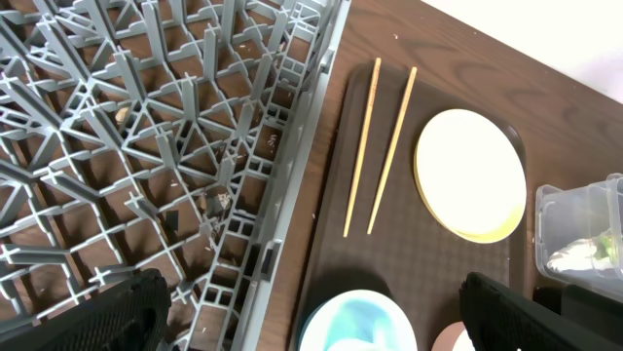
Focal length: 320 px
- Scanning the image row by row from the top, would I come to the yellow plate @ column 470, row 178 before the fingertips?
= yes
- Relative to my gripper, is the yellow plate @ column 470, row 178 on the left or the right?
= right
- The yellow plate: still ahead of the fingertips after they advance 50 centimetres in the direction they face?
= no
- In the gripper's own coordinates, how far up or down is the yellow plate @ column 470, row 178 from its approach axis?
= down 12.6 centimetres
